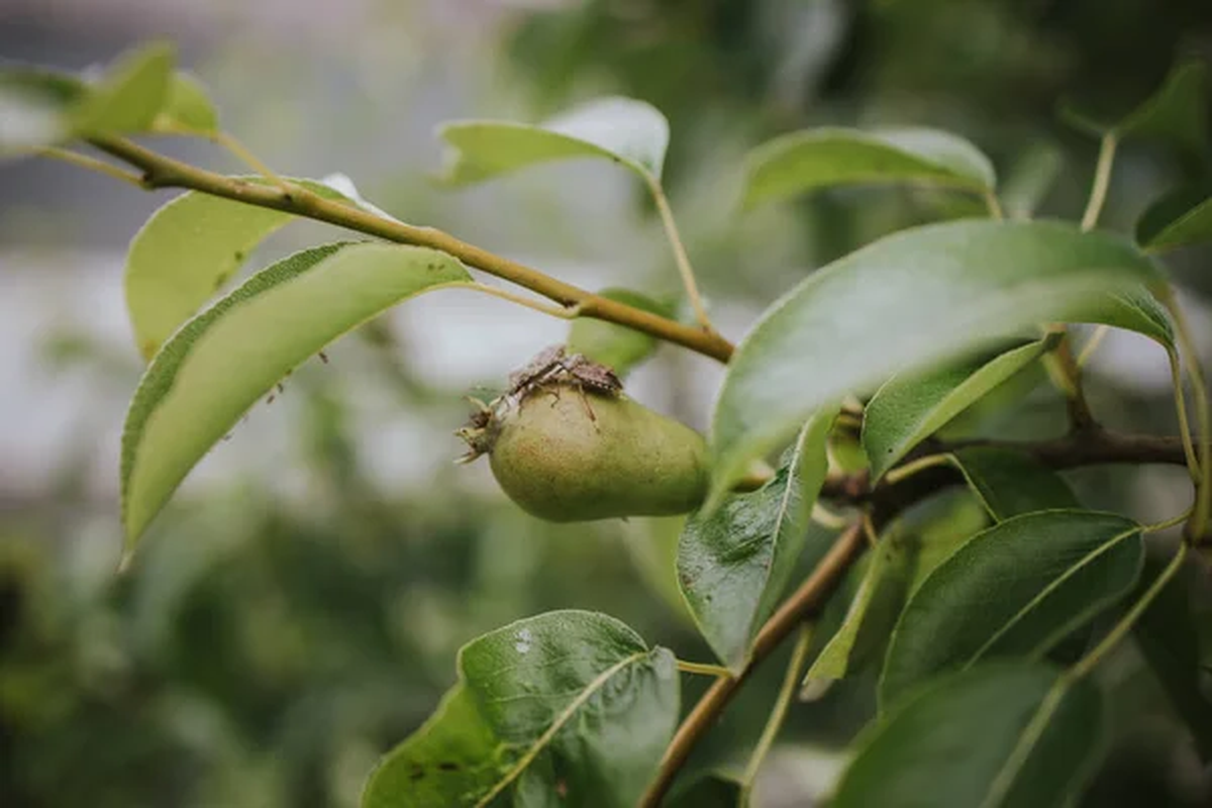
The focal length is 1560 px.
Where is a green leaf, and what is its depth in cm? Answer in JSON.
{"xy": [920, 318], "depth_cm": 17.9}
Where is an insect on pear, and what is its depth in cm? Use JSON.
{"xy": [566, 374], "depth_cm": 23.4}
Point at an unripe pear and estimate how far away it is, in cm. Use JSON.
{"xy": [594, 457], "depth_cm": 22.8}
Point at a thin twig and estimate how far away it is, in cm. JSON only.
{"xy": [411, 235], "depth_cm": 22.3}
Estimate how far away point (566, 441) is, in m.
0.227
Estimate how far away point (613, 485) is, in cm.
23.1
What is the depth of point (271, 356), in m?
0.201
